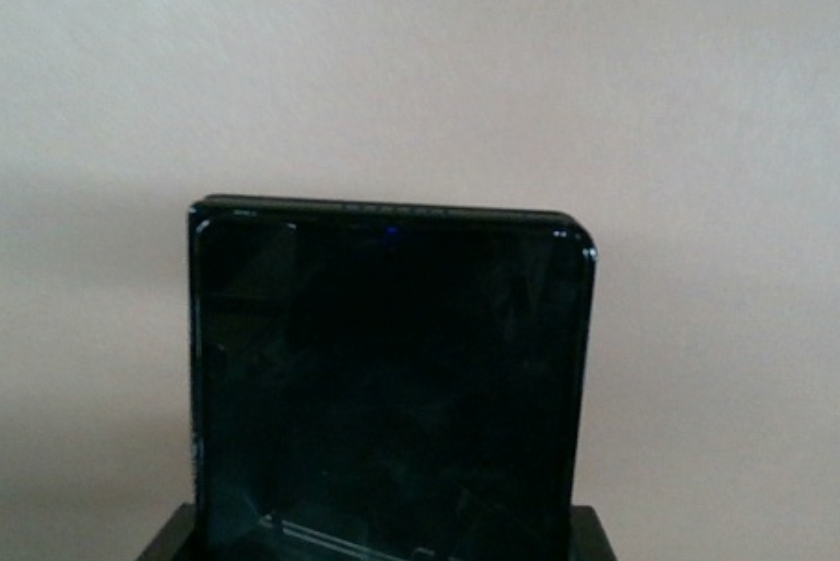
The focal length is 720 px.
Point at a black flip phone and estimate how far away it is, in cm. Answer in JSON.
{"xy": [391, 350], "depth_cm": 12.4}
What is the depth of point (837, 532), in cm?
32.7
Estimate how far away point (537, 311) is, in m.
0.12
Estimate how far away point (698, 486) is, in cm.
30.4
